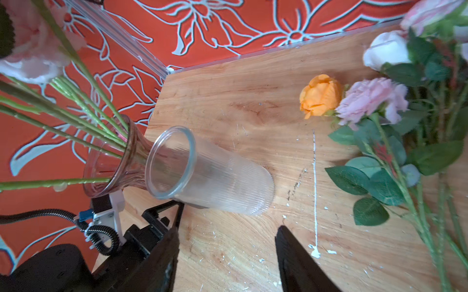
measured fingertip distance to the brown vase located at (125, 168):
148mm
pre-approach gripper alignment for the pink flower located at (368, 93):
right by 173mm, then up by 46mm
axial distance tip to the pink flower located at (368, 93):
138mm
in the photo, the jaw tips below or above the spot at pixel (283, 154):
below
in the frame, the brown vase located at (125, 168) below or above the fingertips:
above
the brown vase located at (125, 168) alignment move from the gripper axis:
left by 114mm, then down by 22mm
